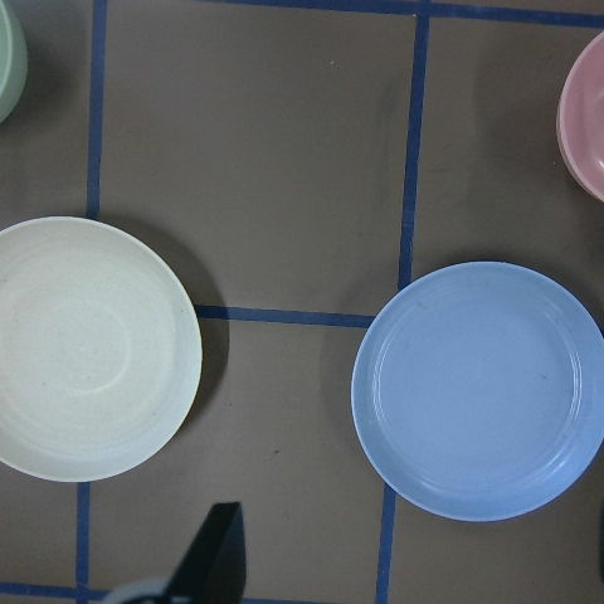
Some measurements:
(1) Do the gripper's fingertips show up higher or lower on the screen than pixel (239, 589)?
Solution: higher
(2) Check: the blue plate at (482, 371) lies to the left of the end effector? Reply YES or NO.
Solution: NO
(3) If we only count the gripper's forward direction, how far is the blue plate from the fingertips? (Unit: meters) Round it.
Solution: 0.31 meters
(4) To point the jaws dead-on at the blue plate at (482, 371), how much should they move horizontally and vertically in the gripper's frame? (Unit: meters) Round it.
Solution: 0.07 meters right, 0.03 meters down
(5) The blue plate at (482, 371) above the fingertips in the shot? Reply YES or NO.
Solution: YES
